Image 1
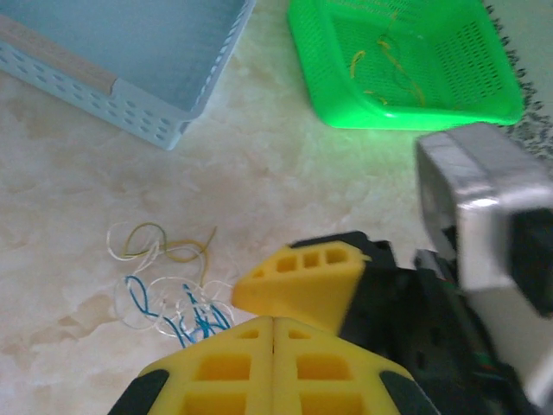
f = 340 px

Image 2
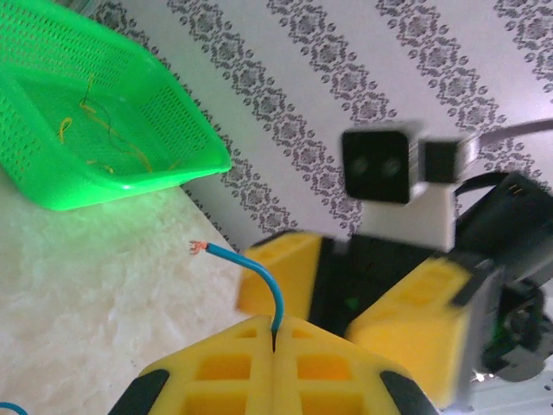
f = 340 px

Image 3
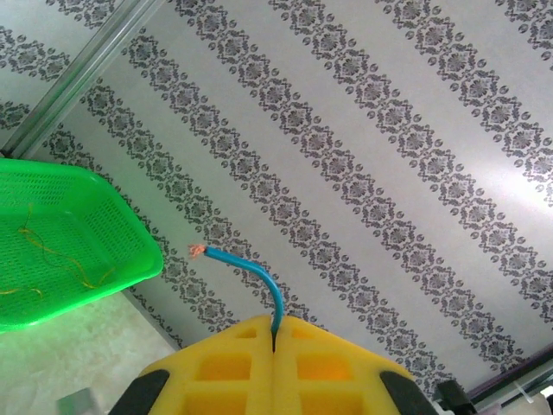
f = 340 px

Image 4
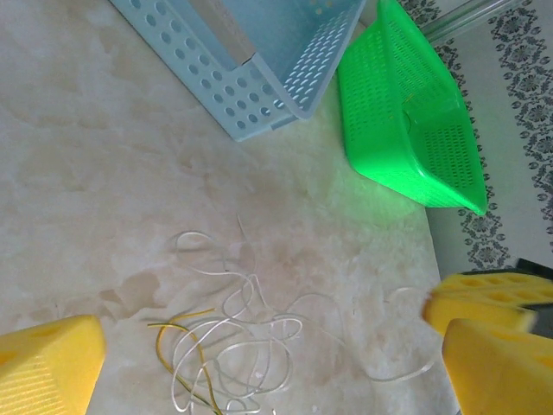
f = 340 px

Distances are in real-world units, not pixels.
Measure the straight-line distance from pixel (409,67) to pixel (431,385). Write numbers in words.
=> Fifty-one centimetres
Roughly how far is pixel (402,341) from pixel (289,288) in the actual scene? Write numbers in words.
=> Twenty-four centimetres
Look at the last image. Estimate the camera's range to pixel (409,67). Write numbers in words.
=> Fifty-eight centimetres
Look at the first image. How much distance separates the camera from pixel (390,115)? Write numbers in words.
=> Thirty-six centimetres
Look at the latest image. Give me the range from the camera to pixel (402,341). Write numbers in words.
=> Forty-seven centimetres
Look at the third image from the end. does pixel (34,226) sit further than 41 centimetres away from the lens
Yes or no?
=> No
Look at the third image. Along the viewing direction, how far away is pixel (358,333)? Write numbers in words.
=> Seventy centimetres
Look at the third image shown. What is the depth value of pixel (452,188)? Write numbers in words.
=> Sixty-two centimetres
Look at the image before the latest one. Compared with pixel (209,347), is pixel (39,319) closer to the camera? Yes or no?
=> No
